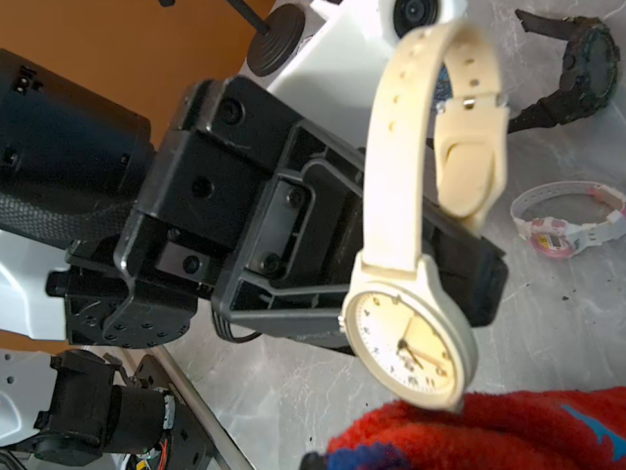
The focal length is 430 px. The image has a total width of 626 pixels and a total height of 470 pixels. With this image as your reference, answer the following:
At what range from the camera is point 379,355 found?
98 mm

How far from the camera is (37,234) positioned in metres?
0.203

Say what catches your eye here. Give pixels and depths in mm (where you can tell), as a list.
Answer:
- pink watch (566, 223)
- black watch (590, 65): 260 mm
- cream wristwatch (392, 235): 85 mm

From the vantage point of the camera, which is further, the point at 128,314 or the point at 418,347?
the point at 128,314

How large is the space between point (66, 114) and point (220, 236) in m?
0.102

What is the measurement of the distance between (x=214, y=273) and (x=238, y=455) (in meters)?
0.326

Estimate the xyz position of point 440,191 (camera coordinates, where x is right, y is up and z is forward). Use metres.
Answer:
(0.034, 0.011, 0.111)

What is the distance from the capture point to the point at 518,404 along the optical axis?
0.116 meters

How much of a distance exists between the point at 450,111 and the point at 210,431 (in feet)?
1.440

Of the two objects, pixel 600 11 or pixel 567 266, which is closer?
pixel 567 266

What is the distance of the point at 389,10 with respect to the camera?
0.153 metres

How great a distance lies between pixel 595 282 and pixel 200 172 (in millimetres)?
244

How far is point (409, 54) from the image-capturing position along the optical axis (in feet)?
0.301

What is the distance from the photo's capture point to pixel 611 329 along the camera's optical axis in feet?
0.777

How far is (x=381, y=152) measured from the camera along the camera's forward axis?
0.287 ft

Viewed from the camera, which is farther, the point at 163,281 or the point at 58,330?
the point at 58,330

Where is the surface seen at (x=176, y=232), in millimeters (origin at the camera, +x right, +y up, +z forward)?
(-43, 1, 147)

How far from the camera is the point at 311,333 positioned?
0.137 metres
